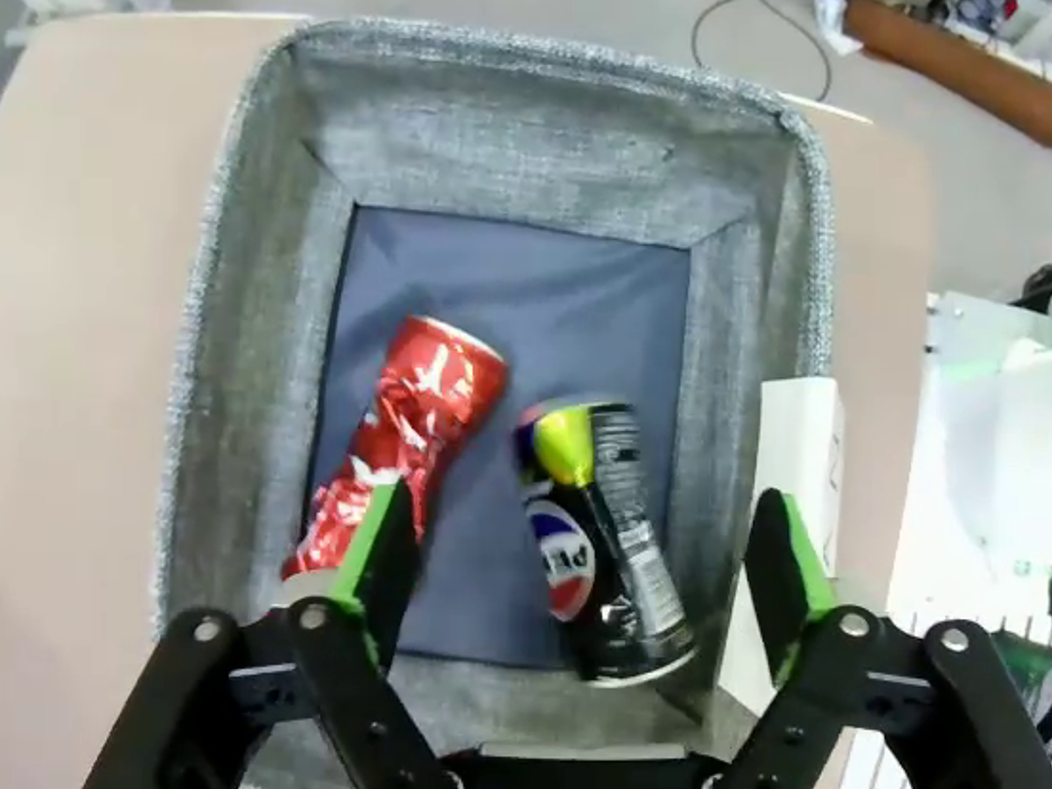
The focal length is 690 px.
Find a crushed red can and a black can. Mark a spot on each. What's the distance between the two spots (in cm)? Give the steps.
Crushed red can: pixel (403, 441), depth ≈ 26.1 cm
Black can: pixel (601, 538), depth ≈ 25.4 cm
Gap across the image ≈ 8.4 cm
Depth gap = 26.1 - 25.4 = 0.7 cm
Distance = √(gap across the image² + depth gap²) = √(8.4² + 0.7²) = 8.4 cm
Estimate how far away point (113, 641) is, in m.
0.290
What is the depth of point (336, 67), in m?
0.252
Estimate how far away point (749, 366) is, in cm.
27.6
